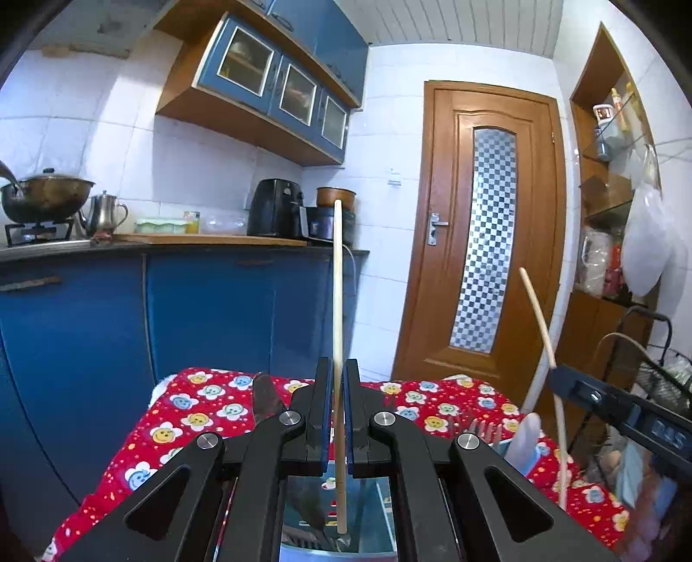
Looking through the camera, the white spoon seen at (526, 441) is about 0.13 meters away.
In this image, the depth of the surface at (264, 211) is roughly 1.13 meters.
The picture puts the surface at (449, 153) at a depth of 1.27 meters.
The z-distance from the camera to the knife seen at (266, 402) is 0.12 meters.
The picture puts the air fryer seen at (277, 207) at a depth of 1.12 meters.
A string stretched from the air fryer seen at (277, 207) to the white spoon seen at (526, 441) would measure 1.17 meters.
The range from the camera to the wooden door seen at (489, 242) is 1.27 meters.
